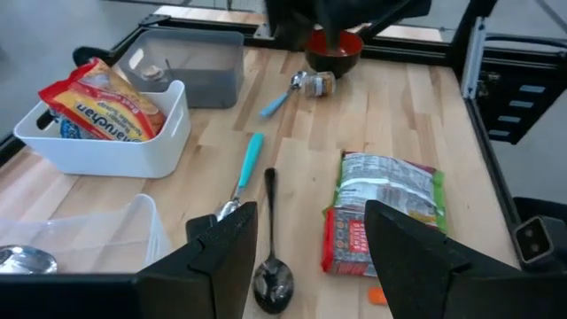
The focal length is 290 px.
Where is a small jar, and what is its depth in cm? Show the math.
Location: (317, 83)
Edge pixels: (300, 86), (335, 82)
Apparent span = √((335 - 300)² + (86 - 82)²) = 35 px
Real span ≈ 6.5 cm
Depth = focal length · real span / apparent span = 290 · 6.5 / 35 = 53.9 cm
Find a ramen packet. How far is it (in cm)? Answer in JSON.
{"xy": [97, 105], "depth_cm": 37.5}
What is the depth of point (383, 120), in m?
0.51
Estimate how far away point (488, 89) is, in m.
0.64
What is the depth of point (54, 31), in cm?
260.5
